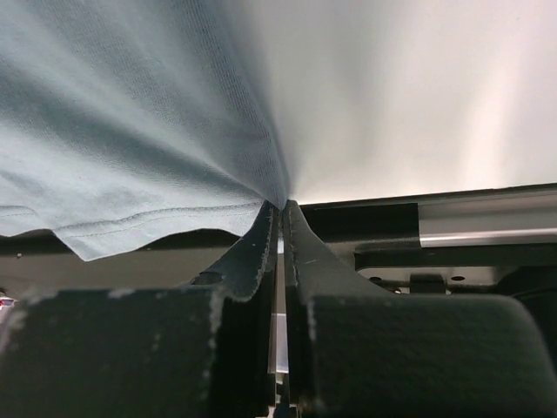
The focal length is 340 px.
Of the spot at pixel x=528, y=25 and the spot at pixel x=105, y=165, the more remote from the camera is the spot at pixel x=105, y=165.
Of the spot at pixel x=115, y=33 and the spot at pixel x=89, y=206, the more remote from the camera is the spot at pixel x=89, y=206.
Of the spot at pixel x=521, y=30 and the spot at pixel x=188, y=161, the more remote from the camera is the spot at pixel x=188, y=161.
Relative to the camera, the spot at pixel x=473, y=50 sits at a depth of 103 millimeters.
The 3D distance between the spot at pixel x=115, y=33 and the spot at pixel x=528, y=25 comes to 135 millimeters.
